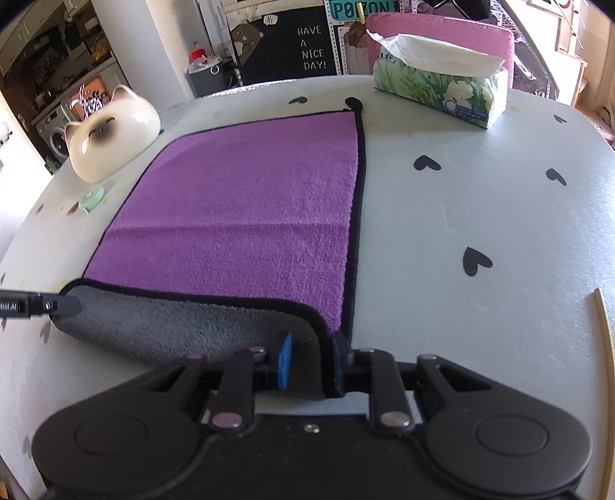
Comparing point x=82, y=304 with point x=481, y=351, the object at greater depth is point x=82, y=304.
The range from the camera to point x=542, y=365 is 14 cm.
The camera's distance to point x=408, y=464 comes out to 4 cm.
As the crow flies, point x=267, y=277 to point x=408, y=464 is 17 cm.
Out of point x=281, y=408 and point x=337, y=132, the one further from the camera is point x=337, y=132.
From where the picture was taken, point x=267, y=277 is about 20 cm away.
The distance from point x=481, y=351 to point x=281, y=408 is 13 cm.
